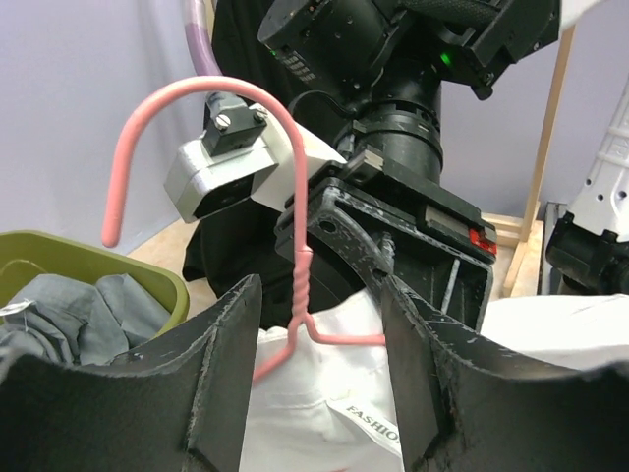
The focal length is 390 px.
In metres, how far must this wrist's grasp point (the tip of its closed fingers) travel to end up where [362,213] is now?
0.036

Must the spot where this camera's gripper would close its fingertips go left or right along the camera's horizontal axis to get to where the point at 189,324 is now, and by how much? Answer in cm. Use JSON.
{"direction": "left", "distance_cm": 3.4}

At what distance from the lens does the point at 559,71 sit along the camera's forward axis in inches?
18.60

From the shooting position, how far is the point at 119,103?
28.23 inches

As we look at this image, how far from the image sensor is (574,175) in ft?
2.274

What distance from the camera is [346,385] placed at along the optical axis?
16.1cm

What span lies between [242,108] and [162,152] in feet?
2.464

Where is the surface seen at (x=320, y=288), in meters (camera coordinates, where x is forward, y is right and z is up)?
(0.191, 0.001, -0.026)

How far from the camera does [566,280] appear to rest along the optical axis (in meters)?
0.452

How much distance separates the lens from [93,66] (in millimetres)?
662

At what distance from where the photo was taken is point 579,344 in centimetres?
20.3

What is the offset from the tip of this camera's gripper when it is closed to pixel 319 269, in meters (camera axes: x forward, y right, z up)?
(0.033, -0.001, 0.003)

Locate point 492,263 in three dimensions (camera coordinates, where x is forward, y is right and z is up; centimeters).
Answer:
(18.9, 8.5, -1.3)

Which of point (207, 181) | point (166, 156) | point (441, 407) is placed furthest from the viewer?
point (166, 156)

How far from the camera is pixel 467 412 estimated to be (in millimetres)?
61

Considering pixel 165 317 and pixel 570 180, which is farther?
pixel 570 180

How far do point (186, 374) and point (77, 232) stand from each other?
749 mm

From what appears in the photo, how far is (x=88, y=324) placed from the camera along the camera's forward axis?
44.5 centimetres

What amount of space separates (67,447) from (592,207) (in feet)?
1.568

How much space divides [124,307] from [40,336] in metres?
0.086

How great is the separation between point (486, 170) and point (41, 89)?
31.21 inches

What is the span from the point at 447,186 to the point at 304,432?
0.735 metres

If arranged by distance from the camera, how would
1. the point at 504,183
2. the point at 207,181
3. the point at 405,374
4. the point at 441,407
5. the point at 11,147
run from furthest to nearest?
the point at 504,183, the point at 11,147, the point at 207,181, the point at 405,374, the point at 441,407

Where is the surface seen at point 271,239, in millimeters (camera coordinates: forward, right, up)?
(629, -78, -4)

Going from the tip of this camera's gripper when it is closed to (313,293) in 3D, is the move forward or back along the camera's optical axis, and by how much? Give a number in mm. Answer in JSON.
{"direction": "forward", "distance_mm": 49}

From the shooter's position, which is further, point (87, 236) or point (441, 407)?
point (87, 236)
